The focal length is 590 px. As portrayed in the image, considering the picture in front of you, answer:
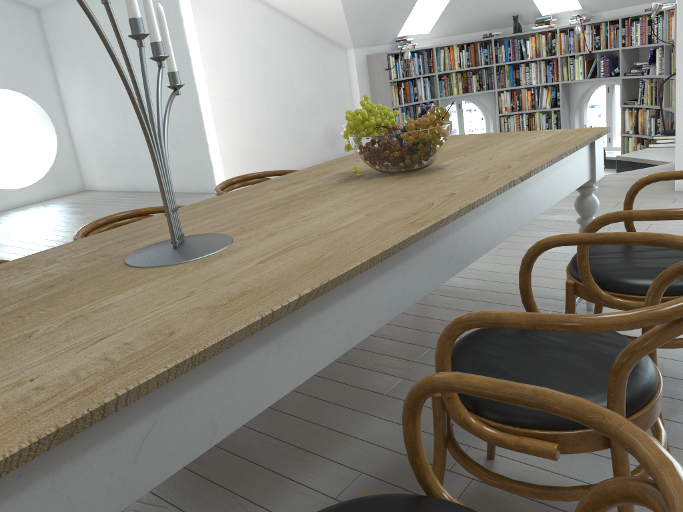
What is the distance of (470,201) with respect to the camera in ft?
5.03

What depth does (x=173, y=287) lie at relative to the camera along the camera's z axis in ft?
3.92

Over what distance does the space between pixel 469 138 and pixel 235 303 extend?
1899 millimetres

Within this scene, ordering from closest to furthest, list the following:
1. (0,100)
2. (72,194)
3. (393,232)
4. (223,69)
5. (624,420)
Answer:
(624,420)
(393,232)
(223,69)
(72,194)
(0,100)

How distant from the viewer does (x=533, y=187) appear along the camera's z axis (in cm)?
194

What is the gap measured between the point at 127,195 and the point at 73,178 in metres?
1.52

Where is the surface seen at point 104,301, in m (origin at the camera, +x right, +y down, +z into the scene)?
(-0.47, 0.12, 1.17)

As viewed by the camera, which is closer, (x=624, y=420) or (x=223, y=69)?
(x=624, y=420)

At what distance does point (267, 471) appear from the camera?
1861 millimetres

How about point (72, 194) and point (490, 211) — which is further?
point (72, 194)

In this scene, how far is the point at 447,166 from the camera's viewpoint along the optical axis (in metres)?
2.08

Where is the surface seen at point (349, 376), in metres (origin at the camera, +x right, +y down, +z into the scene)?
(0.03, 0.55, 2.37)

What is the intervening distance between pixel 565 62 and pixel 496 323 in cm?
861

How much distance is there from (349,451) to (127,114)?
22.7 feet

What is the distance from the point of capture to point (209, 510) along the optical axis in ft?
5.66

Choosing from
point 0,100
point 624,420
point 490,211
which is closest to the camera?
point 624,420

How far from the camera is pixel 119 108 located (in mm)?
7831

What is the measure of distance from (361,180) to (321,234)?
662mm

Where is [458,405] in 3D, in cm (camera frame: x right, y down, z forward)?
(24, 34, 121)

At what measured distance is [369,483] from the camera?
1742 millimetres

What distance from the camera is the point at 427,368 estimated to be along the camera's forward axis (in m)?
2.34

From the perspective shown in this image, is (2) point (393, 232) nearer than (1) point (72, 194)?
Yes

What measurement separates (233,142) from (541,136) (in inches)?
199
